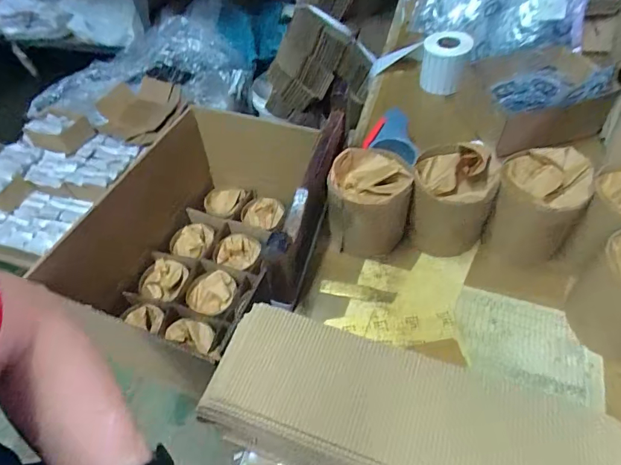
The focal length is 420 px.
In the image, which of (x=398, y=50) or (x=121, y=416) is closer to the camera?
(x=121, y=416)

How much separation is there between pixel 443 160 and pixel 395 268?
0.162 meters

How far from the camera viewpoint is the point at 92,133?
176.8cm

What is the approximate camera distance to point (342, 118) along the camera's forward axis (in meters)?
0.644

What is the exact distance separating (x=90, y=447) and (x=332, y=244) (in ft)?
1.240

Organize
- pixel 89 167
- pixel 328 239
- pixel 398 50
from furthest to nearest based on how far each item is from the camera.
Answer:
pixel 89 167 > pixel 398 50 > pixel 328 239

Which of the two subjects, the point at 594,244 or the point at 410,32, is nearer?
the point at 594,244

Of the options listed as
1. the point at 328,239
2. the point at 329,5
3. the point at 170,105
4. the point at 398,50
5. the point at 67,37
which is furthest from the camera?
the point at 67,37

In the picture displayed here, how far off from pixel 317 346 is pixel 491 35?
2.437 ft

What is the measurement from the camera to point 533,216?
51.0cm

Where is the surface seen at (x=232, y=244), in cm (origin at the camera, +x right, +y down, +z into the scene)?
(-18.5, 2.8, 99.5)

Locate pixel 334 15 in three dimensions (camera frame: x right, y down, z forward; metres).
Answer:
(0.070, -0.625, 1.206)

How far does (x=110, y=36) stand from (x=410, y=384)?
2319 mm

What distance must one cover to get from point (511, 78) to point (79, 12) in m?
2.261

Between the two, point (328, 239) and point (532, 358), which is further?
point (328, 239)

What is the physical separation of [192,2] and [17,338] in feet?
5.953

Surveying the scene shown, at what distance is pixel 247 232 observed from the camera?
1.006 metres

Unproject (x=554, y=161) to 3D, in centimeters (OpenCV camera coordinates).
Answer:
(30.5, -8.8, 52.4)

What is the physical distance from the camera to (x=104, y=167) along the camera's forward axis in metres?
1.593

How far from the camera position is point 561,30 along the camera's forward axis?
0.810 metres

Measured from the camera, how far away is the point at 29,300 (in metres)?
0.324

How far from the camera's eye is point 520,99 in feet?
2.219

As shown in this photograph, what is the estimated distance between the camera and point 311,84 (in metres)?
1.334
